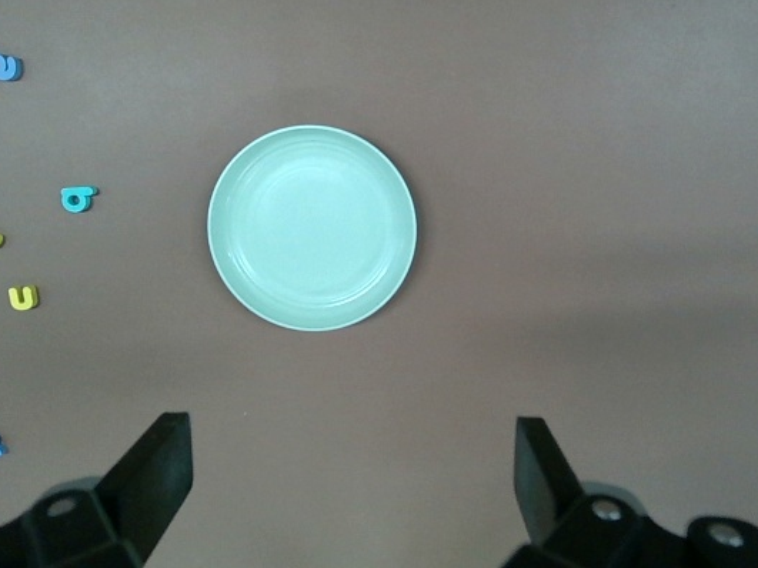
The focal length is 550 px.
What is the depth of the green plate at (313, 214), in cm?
52.6
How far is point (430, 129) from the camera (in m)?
0.53
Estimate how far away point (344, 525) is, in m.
0.60
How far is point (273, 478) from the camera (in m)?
0.59
